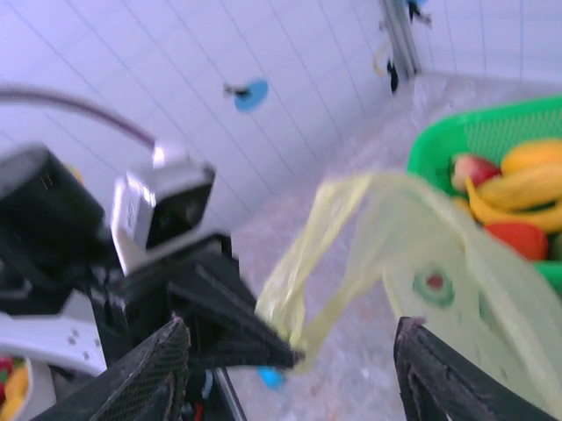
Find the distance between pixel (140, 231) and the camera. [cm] Approximately 17.9 cm.
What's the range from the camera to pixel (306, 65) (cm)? Approximately 73.4 cm.
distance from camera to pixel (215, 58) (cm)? Approximately 64.3 cm.
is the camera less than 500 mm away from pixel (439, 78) No.
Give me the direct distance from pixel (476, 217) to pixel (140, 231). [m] Approximately 0.428 m.
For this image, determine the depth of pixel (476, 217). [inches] Approximately 17.8 in.
